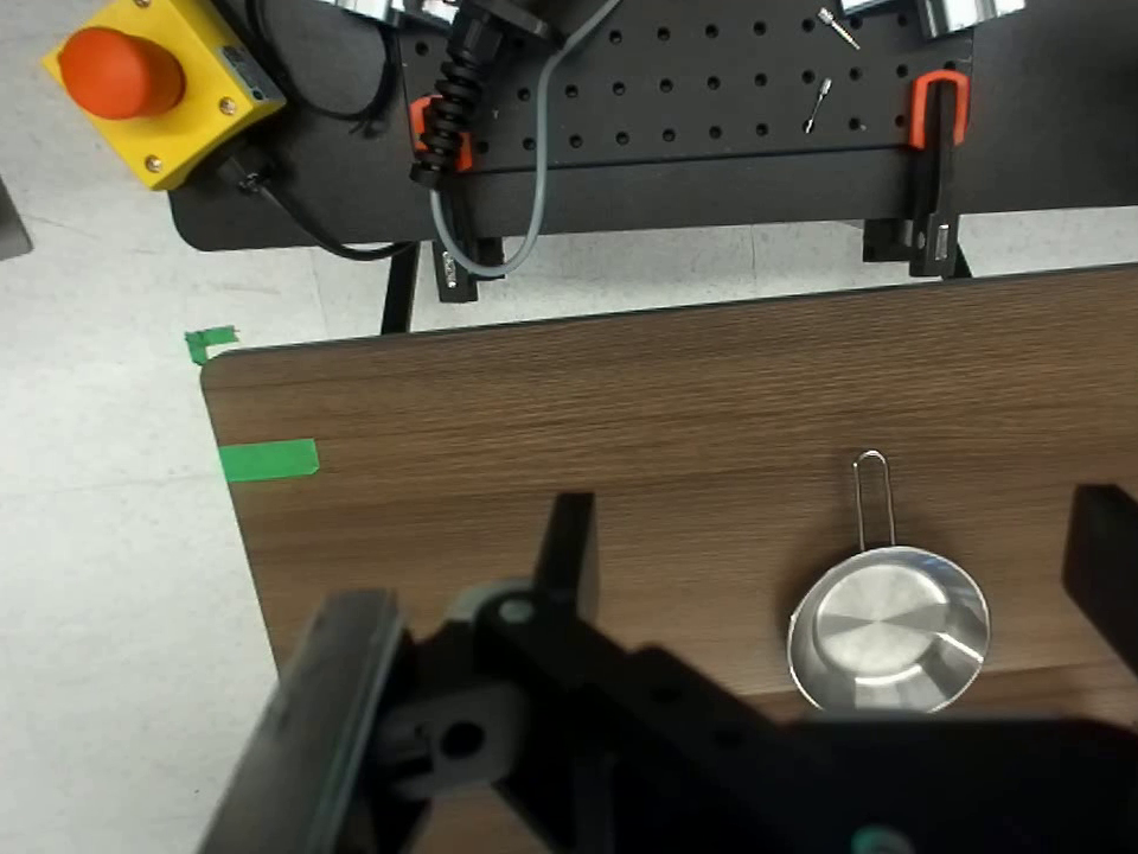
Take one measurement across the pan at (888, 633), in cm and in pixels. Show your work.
Real size: about 12.1 cm
Opposite edges: (829, 571), (988, 636)
Apparent size = sqrt((988 - 829)^2 + (636 - 571)^2) = 172 px
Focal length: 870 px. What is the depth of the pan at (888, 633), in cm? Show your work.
Distance from the camera = focal length * real size / apparent size = 870 * 12.1 / 172 = 61.2 cm
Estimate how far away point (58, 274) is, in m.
1.176
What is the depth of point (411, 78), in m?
0.459
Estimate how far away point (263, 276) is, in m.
1.187
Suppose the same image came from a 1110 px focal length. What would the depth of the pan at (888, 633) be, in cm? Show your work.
Distance from the camera = focal length * real size / apparent size = 1110 * 12.1 / 172 = 78.1 cm
